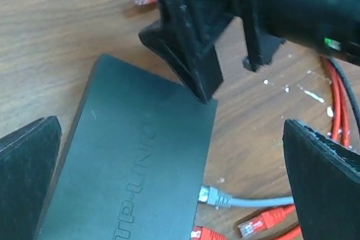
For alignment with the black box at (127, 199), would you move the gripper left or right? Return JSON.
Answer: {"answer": "left"}
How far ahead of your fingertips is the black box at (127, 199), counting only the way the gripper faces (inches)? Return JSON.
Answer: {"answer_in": 0.8}
